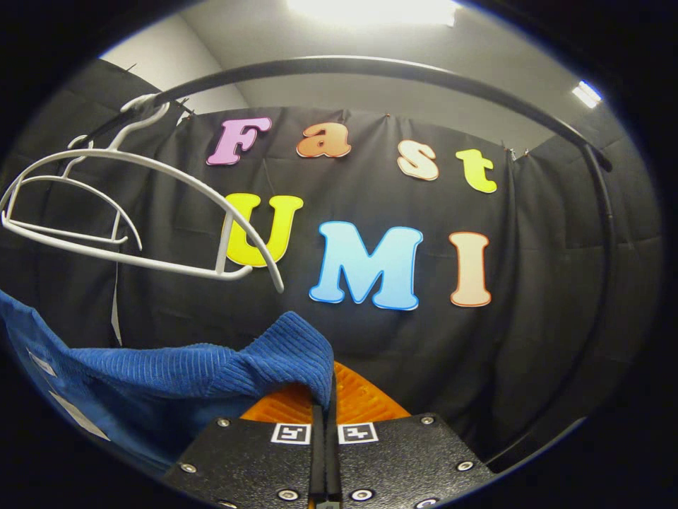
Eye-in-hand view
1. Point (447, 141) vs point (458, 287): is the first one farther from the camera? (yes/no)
Yes
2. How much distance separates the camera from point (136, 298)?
65.0 cm
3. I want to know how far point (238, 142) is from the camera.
81.6 cm
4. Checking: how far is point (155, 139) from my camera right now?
70.7 cm
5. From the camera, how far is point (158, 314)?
66.6 cm
